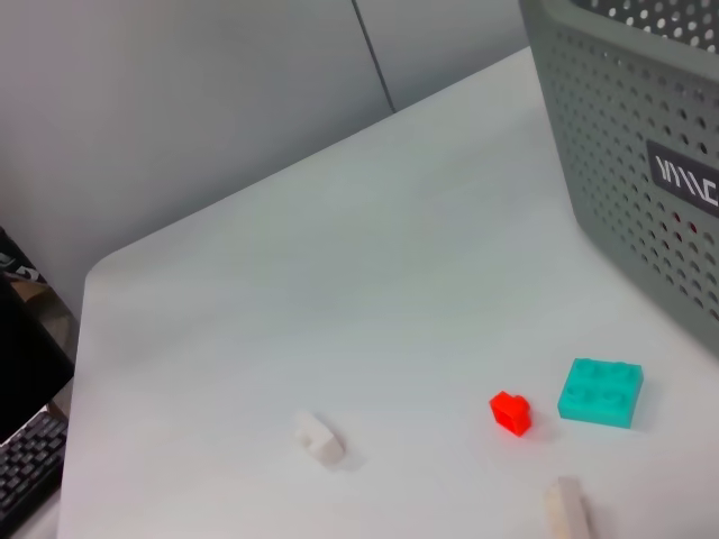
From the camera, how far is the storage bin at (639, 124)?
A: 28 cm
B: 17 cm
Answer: A
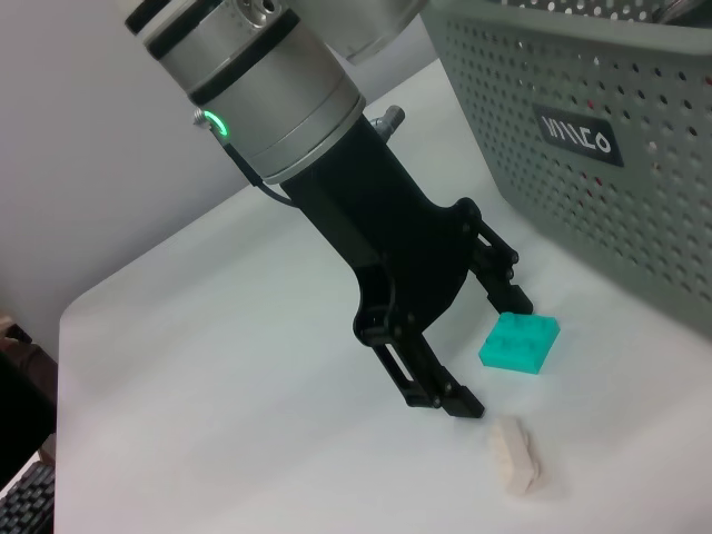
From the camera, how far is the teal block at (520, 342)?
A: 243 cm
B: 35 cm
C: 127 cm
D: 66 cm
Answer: B
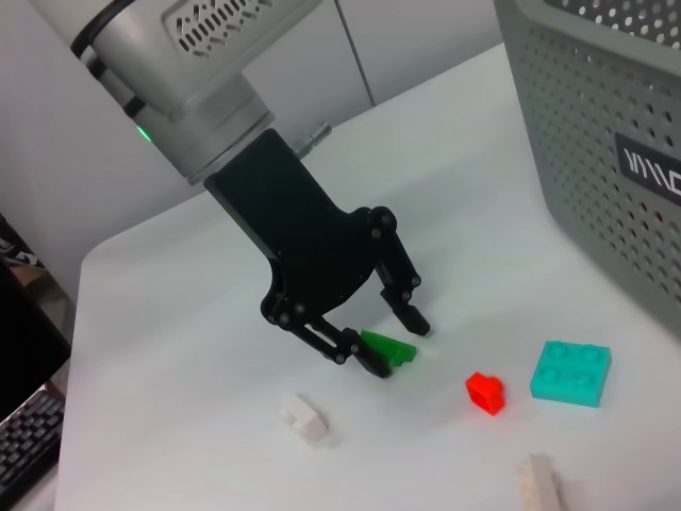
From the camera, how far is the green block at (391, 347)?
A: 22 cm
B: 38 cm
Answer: B
